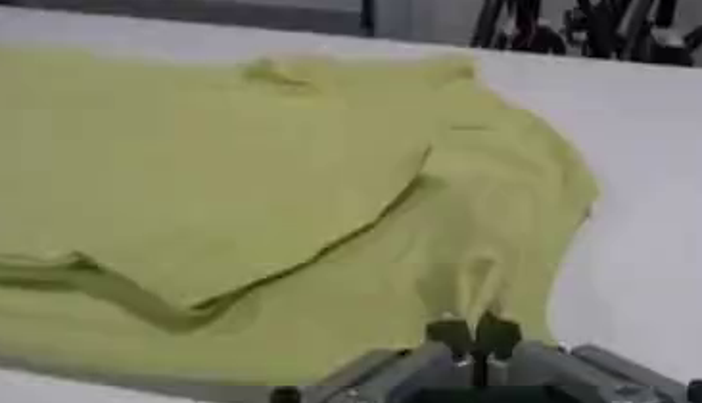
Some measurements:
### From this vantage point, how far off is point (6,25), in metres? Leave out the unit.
0.624

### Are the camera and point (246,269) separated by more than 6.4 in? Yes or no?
yes

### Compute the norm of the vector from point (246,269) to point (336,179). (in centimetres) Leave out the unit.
9.4

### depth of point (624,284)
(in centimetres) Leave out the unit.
28.5

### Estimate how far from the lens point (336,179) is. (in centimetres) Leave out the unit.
37.2

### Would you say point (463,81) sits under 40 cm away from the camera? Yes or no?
no

